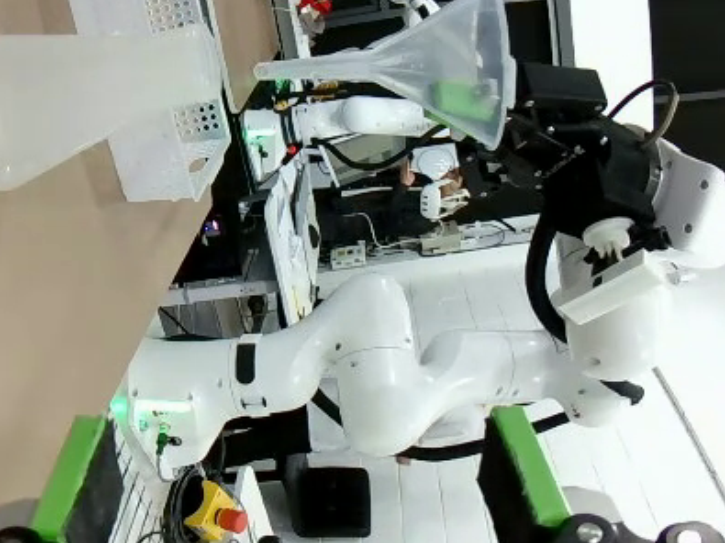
[request] How far is point [364, 505] from me, looking through this camera?
A: 3.0 meters B: 2.2 meters
[reply] A
[request] How far is point [274, 257] from me, looking through this camera?
A: 3.3 meters B: 2.0 meters C: 0.8 meters D: 1.3 meters
[reply] B
[request] How far is point [257, 121] from me, looking through this camera?
A: 1.9 meters B: 0.9 meters
[reply] A
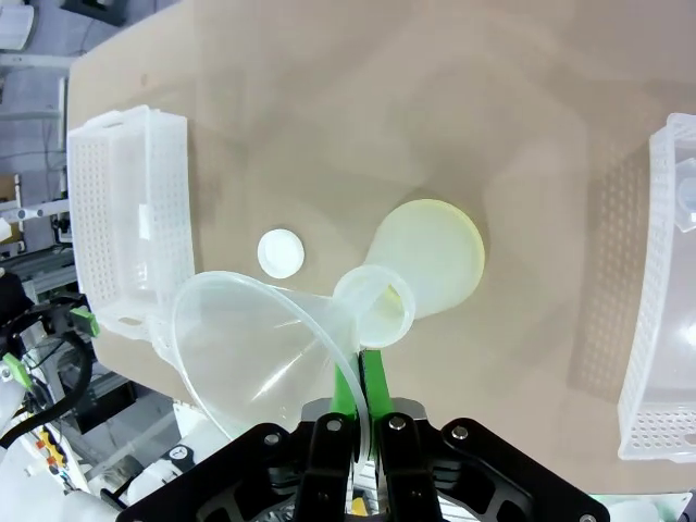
[request] How far is point [253, 56] from me, looking through this camera?
A: 0.2 meters B: 0.4 meters
[reply] B
[request] How far is point [240, 256] from me, looking through this camera?
A: 0.5 meters B: 0.3 meters C: 0.1 meters D: 0.2 meters
[reply] A
[request] How far is point [95, 107] from me, looking through this camera?
A: 0.5 meters B: 1.0 meters C: 0.3 meters
[reply] A
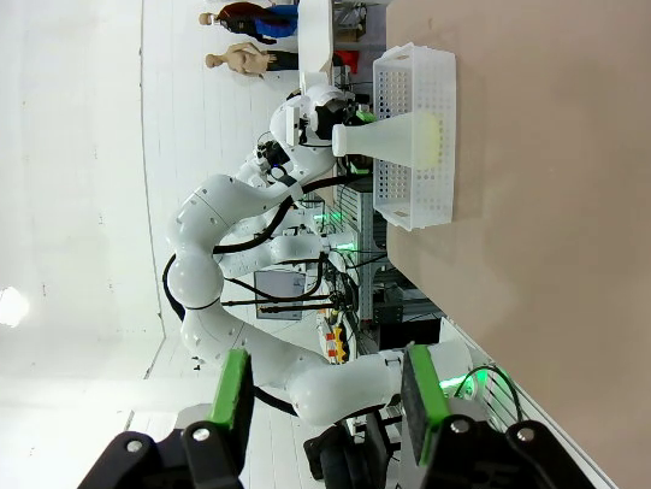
[request] How far is point [77, 166] from me, looking through this camera?
A: 16.8 meters B: 1.8 meters C: 8.0 meters D: 3.8 meters
[reply] D
[request] How far is point [113, 186] from me, looking through this camera?
A: 20.7 meters B: 4.0 meters C: 12.0 meters D: 6.9 meters
[reply] B
[request] How far is point [136, 252] from me, looking through this camera?
A: 4.2 meters B: 2.8 meters
[reply] A
